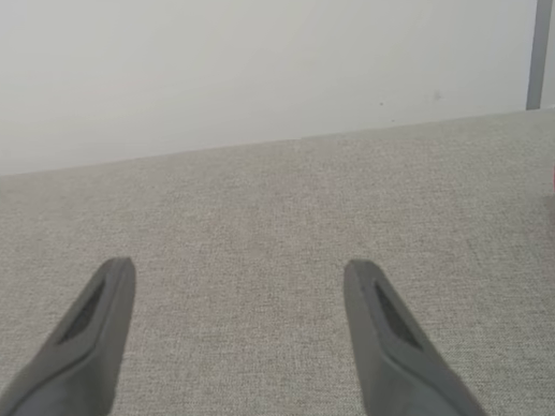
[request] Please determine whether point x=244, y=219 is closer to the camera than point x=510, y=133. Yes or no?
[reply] yes
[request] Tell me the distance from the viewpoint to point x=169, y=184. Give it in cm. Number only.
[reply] 42.8
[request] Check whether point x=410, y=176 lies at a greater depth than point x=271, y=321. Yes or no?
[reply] yes
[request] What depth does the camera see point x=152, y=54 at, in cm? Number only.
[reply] 62.2
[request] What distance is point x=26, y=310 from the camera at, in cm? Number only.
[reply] 31.5
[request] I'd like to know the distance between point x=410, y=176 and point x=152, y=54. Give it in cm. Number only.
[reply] 37.7
